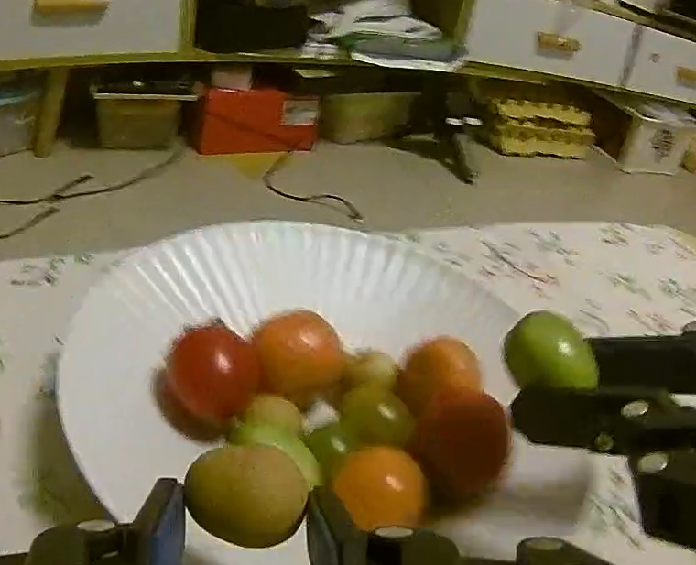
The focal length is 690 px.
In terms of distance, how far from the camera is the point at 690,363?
192mm

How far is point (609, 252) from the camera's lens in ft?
1.55

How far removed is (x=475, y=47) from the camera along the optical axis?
4.231ft

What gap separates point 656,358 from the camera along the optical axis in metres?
0.20

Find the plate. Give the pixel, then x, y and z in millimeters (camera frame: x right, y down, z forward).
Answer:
(119, 357), at (-86, 28, 248)

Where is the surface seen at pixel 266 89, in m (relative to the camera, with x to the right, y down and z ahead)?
(-0.139, -0.351, 1.198)

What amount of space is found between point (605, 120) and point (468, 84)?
477 mm

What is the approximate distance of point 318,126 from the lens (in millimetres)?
1327

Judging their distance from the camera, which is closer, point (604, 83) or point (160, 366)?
point (160, 366)

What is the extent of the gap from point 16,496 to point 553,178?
1.40 meters

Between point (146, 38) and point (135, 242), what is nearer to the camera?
point (135, 242)

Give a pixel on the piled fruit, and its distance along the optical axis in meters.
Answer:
(339, 412), 0.266 meters

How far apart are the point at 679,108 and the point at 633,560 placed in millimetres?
1697

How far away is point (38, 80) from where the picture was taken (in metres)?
1.04

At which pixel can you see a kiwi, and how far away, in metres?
(244, 494), 0.139 metres

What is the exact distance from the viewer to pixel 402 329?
0.32m

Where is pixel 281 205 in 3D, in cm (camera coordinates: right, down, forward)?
(-10.7, -12.6, 111.1)

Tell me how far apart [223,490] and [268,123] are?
1.14 metres

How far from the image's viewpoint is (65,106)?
3.672 ft

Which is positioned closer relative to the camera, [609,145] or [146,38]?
[146,38]
